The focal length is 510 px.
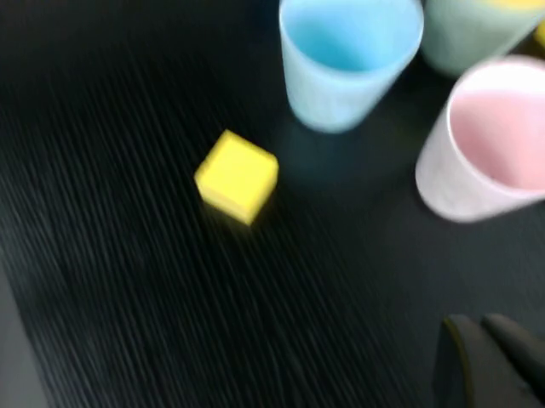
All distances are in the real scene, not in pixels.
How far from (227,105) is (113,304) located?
0.477ft

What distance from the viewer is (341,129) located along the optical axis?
1.109 ft

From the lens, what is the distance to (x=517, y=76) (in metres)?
0.284

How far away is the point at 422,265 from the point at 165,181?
0.548 ft

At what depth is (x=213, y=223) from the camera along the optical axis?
318mm

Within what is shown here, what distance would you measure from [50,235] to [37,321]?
51mm

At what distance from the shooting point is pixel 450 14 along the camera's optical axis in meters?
0.314

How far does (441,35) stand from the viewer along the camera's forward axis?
33.1cm

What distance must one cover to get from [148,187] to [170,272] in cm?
5.6

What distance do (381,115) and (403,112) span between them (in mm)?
15

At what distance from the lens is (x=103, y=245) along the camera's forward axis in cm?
31.2

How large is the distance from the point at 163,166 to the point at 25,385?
149 mm

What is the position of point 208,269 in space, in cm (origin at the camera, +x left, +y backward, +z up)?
(3.5, -31.0, -3.6)

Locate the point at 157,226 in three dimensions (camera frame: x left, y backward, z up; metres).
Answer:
(0.067, -0.317, -0.010)

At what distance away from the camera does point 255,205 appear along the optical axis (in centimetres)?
30.9

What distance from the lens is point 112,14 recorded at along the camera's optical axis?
358mm

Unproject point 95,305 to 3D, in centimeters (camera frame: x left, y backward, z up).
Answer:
(9.9, -30.2, -5.6)

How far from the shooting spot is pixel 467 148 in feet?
1.078
